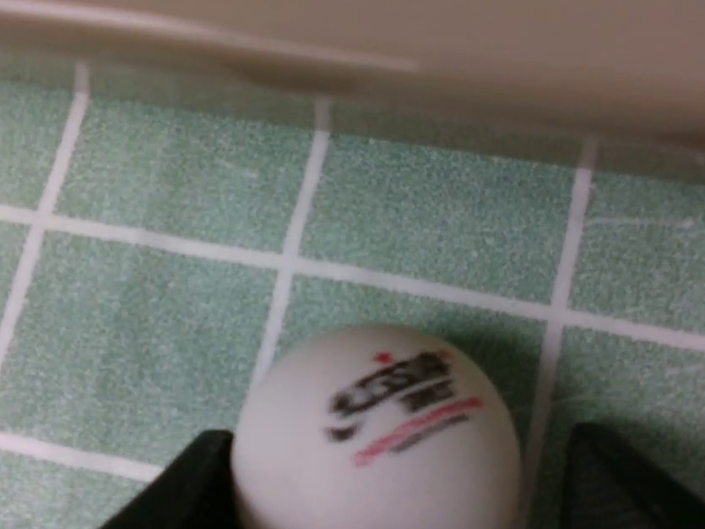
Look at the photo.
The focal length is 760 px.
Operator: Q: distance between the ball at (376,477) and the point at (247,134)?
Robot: I get 80 millimeters.
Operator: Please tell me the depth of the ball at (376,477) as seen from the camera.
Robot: 93 millimeters.
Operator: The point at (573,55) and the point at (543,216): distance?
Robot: Approximately 56 millimeters.
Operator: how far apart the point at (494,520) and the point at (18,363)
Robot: I get 94 millimeters.
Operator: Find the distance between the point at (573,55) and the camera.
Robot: That's 86 millimeters.
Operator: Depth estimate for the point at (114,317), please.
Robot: About 145 millimeters.
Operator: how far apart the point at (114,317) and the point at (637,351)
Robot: ~95 millimeters
